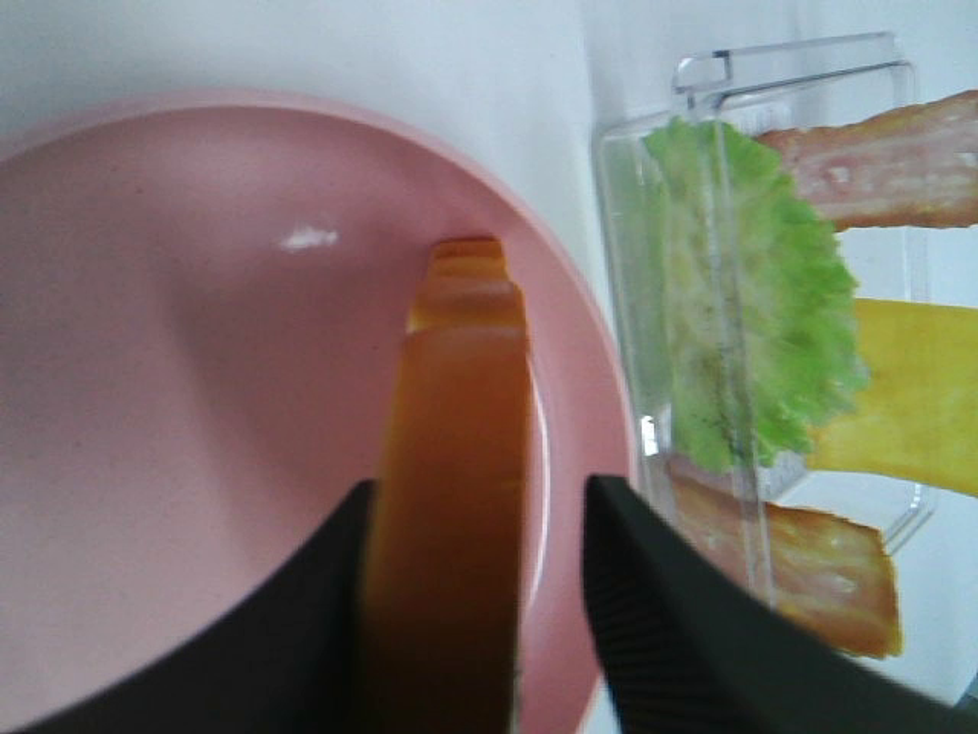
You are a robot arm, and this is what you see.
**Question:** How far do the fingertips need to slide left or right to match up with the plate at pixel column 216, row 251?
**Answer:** Left 0.058 m

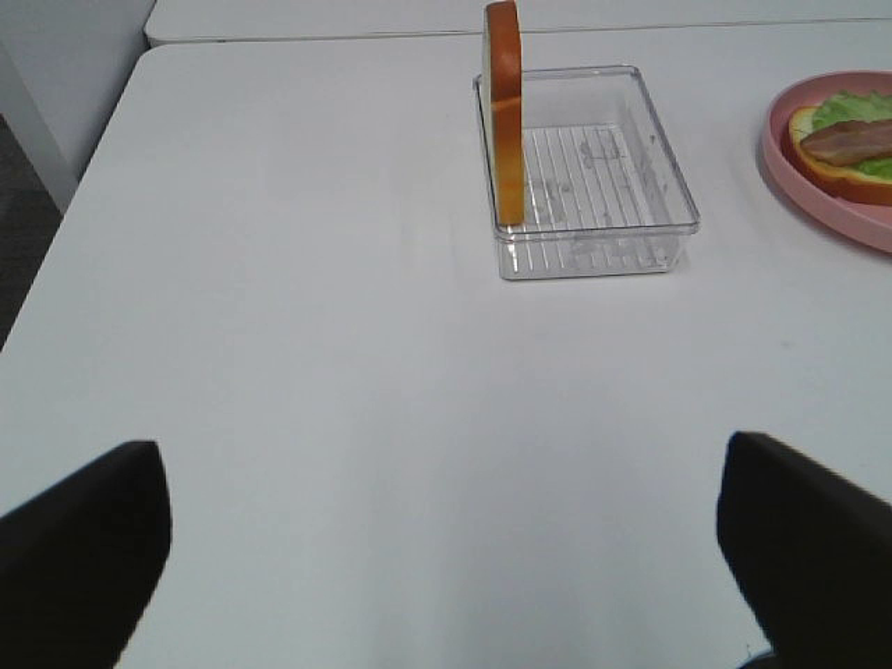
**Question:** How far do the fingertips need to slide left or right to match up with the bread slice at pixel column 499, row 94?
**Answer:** Right 0.041 m

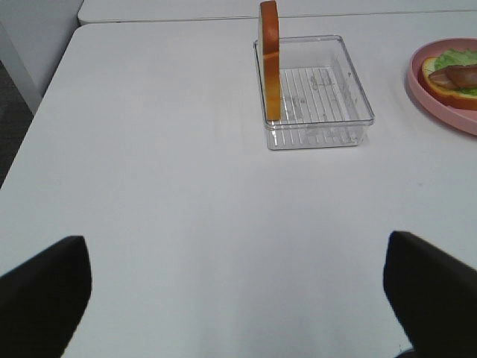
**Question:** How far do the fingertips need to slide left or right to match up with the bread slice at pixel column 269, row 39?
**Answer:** Right 0.043 m

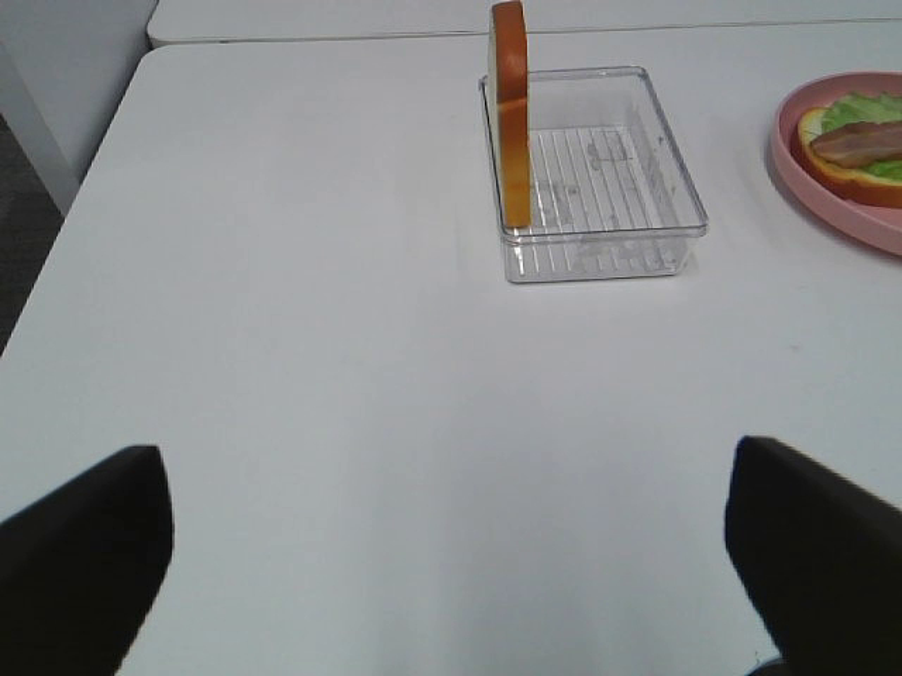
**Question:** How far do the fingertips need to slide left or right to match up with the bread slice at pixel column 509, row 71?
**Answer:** Right 0.043 m

